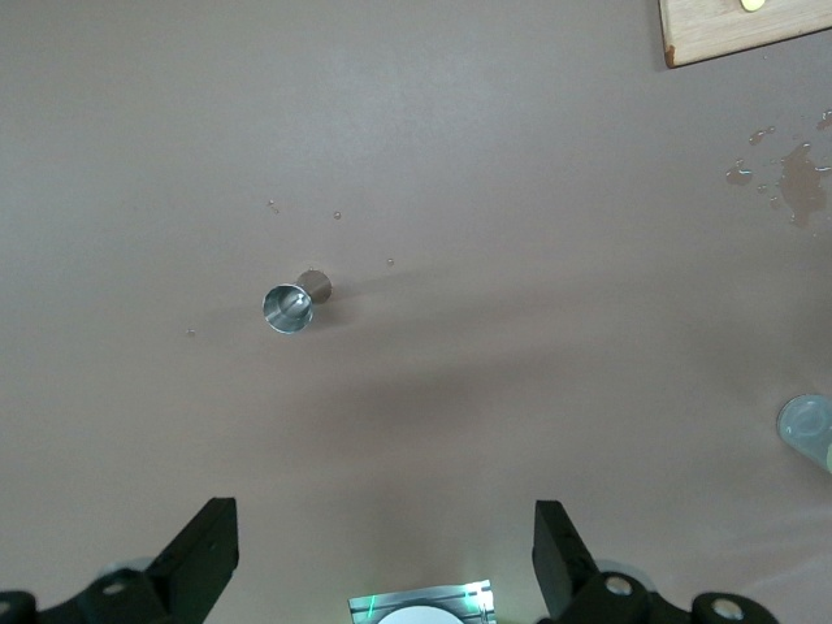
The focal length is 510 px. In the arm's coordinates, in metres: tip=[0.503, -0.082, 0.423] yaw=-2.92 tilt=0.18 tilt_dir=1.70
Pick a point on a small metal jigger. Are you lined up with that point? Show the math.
Small metal jigger: at (289, 304)
Going straight down, the gripper lands at: (417, 270)
Offset right in the picture ≈ -0.122 m
Offset up in the picture ≈ -0.011 m
Picture right, in the arm's axes = (cos(yaw), sin(yaw)) = (cos(-2.92), sin(-2.92)) = (-0.976, -0.220)
Picture up, in the arm's axes = (-sin(yaw), cos(yaw)) = (0.220, -0.976)
Move = offset right × picture right + offset up × picture up = -0.122 × (-0.976, -0.220) + (-0.011) × (0.220, -0.976) = (0.117, 0.038) m
New position = tip + move = (0.503, -0.082) + (0.117, 0.038) = (0.620, -0.044) m
Distance to move = √(0.117² + 0.038²) = 0.123 m
Lined up (within 0.02 m)? 0.123 ≥ 0.02, so no
